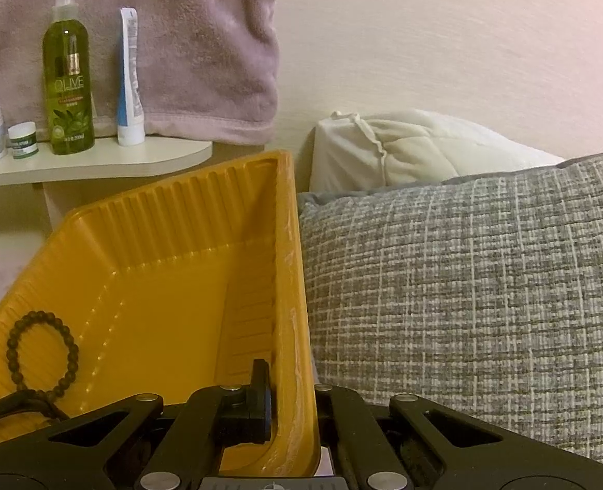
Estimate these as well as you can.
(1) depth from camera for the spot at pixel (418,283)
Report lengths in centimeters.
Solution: I'd say 23 centimeters.
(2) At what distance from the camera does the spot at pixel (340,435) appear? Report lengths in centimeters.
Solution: The camera is 7 centimeters from the spot at pixel (340,435).
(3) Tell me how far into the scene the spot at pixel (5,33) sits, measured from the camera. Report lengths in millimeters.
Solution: 268 millimeters.
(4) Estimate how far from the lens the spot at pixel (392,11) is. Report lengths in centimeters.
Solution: Roughly 37 centimeters.
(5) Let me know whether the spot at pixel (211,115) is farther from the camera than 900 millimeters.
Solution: no
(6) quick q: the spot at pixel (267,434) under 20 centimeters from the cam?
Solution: yes
